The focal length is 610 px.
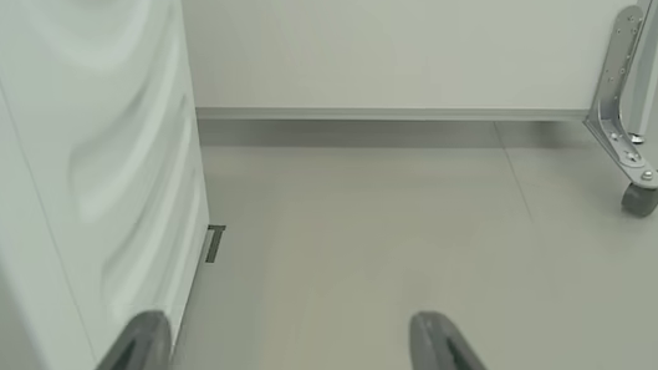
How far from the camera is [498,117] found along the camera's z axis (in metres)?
1.08

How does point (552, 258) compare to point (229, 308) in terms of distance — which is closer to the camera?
point (229, 308)

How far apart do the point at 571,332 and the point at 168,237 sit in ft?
1.53

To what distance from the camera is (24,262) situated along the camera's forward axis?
32.2 cm

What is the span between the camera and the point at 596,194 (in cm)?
97.9

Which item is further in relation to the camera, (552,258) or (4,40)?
(552,258)

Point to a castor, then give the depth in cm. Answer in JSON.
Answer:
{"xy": [639, 197], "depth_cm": 91.7}

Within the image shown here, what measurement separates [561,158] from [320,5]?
18.24 inches

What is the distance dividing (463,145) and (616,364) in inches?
20.95

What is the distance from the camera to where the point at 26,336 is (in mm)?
330

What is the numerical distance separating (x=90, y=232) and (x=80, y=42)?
123 mm

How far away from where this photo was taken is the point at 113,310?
1.488 feet

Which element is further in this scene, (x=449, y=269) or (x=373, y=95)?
(x=373, y=95)

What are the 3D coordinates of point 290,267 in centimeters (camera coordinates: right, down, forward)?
(-5.3, 10.7, 81.0)

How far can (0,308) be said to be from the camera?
1.041ft

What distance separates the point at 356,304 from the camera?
74.7 centimetres

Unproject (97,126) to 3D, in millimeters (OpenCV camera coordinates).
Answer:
(-167, -42, 442)

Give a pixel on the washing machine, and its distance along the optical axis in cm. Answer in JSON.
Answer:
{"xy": [30, 76], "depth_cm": 34.1}

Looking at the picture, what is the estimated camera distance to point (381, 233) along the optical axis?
2.896 feet
